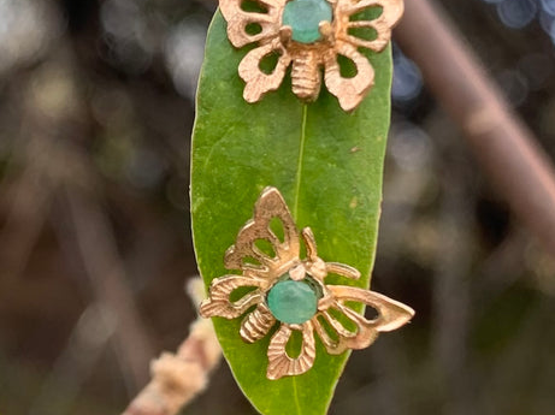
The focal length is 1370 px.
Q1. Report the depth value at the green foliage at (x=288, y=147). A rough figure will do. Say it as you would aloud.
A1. Eight centimetres

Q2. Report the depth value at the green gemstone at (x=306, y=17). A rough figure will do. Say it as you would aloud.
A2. Eight centimetres

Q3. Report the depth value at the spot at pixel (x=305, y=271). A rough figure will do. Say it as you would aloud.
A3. Eight centimetres

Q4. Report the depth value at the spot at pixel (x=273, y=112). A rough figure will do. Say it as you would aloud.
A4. Eight centimetres

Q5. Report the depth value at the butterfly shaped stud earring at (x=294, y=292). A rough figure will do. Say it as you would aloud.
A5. Eight centimetres

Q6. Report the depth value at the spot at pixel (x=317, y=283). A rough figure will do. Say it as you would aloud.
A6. Eight centimetres

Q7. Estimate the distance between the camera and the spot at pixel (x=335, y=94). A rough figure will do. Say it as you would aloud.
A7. Eight centimetres

